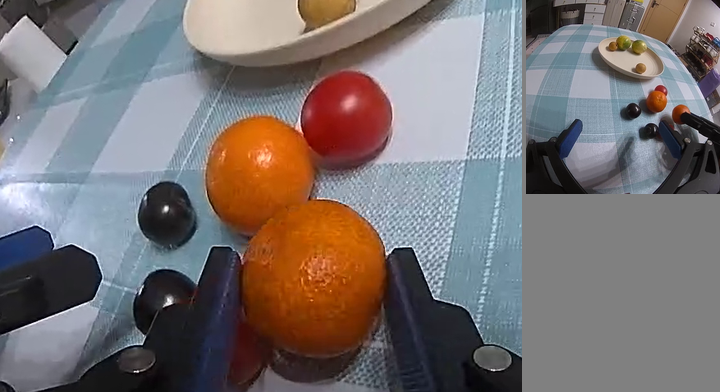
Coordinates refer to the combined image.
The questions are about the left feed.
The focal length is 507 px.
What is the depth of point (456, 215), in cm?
14.7
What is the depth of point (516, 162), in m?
0.147
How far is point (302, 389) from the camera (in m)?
0.137
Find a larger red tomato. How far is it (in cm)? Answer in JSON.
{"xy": [346, 117], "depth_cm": 16.6}
